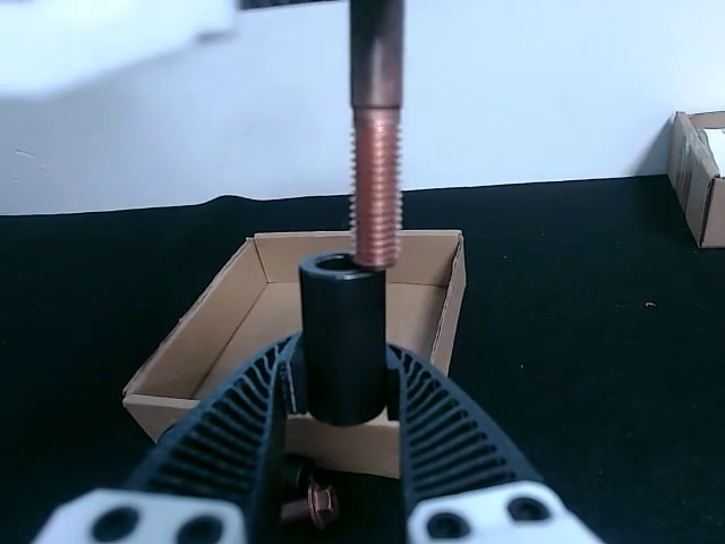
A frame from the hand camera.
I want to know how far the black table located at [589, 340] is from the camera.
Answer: About 11.5 in from the camera.
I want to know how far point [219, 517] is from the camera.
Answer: About 2.9 in from the camera.
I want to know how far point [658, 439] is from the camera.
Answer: About 9.2 in from the camera.
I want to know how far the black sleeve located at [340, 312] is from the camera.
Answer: About 4.4 in from the camera.
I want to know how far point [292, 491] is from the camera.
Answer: About 9.5 in from the camera.
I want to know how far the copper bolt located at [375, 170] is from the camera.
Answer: About 3.7 in from the camera.
